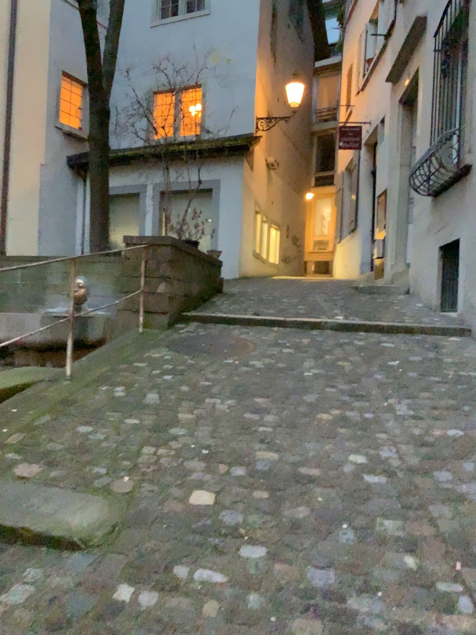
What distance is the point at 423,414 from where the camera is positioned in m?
3.09

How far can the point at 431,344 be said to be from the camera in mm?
4473

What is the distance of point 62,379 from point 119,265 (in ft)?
5.66

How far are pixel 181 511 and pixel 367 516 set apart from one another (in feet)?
2.42

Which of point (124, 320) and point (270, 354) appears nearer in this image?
point (270, 354)

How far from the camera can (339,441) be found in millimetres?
2727

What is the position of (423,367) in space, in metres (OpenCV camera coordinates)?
(1.40, 0.42, 3.95)

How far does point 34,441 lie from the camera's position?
2.54m

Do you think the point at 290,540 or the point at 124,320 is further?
the point at 124,320

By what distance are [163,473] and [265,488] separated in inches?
17.8

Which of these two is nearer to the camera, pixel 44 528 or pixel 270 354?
pixel 44 528

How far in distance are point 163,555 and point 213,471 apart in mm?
579

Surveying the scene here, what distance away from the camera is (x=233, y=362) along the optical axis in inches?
155

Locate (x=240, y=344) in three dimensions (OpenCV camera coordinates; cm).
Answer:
(3, 28, 440)

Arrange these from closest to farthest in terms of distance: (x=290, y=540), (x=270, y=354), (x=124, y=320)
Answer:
(x=290, y=540) → (x=270, y=354) → (x=124, y=320)

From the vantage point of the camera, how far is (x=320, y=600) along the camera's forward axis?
1.65 meters

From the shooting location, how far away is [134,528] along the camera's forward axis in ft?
6.41

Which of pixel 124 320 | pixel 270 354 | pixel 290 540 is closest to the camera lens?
pixel 290 540

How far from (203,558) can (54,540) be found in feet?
1.78

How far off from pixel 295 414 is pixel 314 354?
48.8 inches

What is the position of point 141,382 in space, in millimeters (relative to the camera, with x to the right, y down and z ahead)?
(-623, 465, 3445)

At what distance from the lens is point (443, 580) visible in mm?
1746

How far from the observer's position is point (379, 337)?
185 inches
